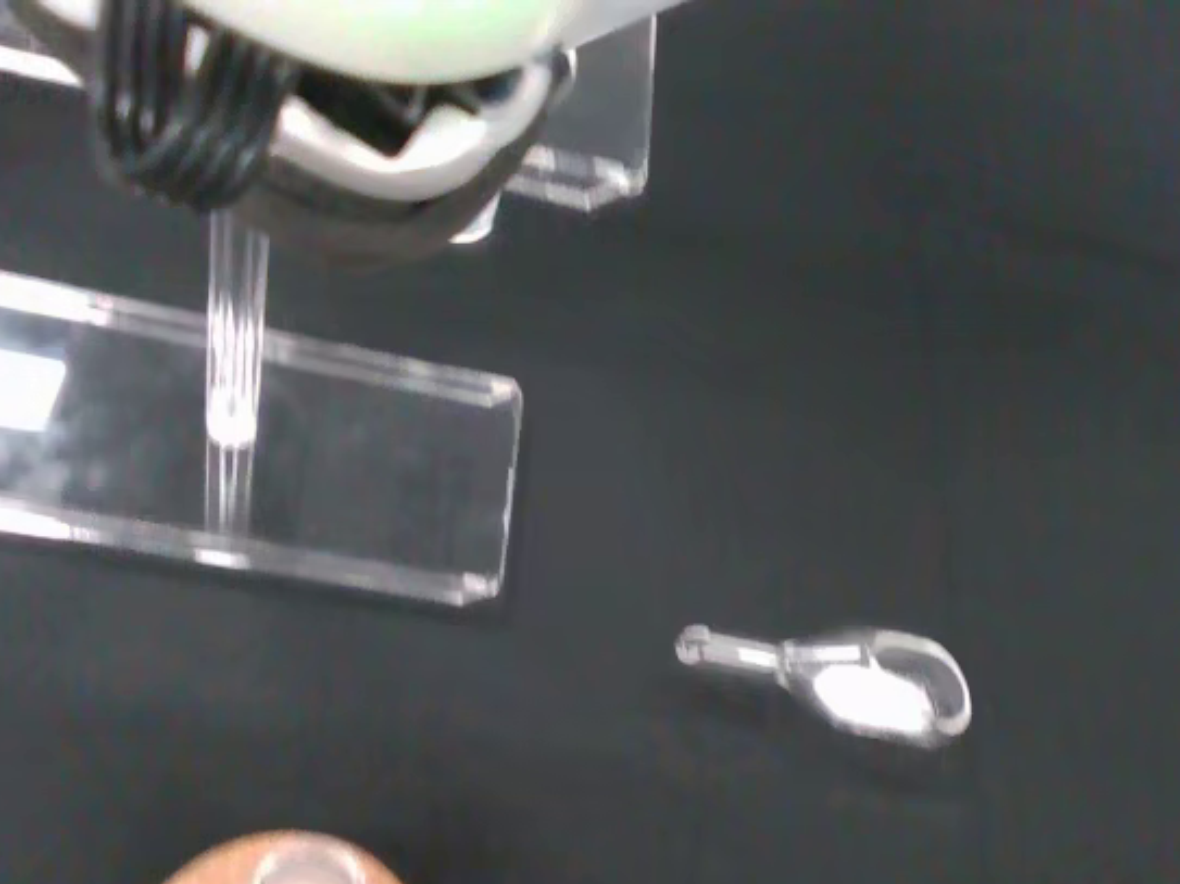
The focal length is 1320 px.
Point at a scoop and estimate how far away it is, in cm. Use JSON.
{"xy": [848, 680], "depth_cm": 46.5}
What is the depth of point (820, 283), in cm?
58.9
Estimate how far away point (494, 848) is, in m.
0.409
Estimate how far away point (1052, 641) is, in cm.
51.4
